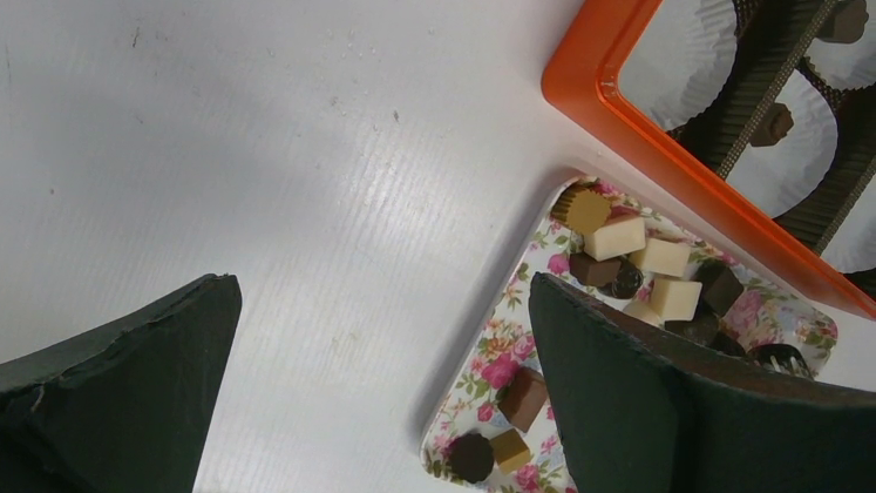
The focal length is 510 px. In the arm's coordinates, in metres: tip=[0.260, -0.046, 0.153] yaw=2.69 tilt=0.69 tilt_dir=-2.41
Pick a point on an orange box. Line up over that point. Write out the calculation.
Orange box: pixel (609, 87)
Where the gripper would land: (309, 195)
Gap right in the picture ≈ 0.138 m
Gap up in the picture ≈ 0.058 m
Picture right, in the arm's axes = (cos(yaw), sin(yaw)) = (cos(2.69), sin(2.69)) = (-0.900, 0.436)
Picture up, in the arm's axes = (-sin(yaw), cos(yaw)) = (-0.436, -0.900)
Move = gap right · picture right + gap up · picture up = 0.138 · (-0.900, 0.436) + 0.058 · (-0.436, -0.900) = (-0.149, 0.008) m
New position = tip + move = (0.260, -0.046) + (-0.149, 0.008) = (0.111, -0.038) m
Distance to move = √((-0.149)² + 0.008²) = 0.149 m
Lined up to begin with (within 0.02 m)? 0.149 ≥ 0.02, so no
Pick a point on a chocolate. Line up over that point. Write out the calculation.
Chocolate: pixel (617, 237)
Where the gripper would land: (309, 195)
Gap right in the picture ≈ 0.185 m
Gap up in the picture ≈ -0.031 m
Picture right, in the arm's axes = (cos(yaw), sin(yaw)) = (cos(2.69), sin(2.69)) = (-0.900, 0.436)
Picture up, in the arm's axes = (-sin(yaw), cos(yaw)) = (-0.436, -0.900)
Move = gap right · picture right + gap up · picture up = 0.185 · (-0.900, 0.436) + (-0.031) · (-0.436, -0.900) = (-0.153, 0.109) m
New position = tip + move = (0.260, -0.046) + (-0.153, 0.109) = (0.107, 0.063) m
Distance to move = √((-0.153)² + 0.109²) = 0.188 m
Lined up to begin with (within 0.02 m)? 0.188 ≥ 0.02, so no
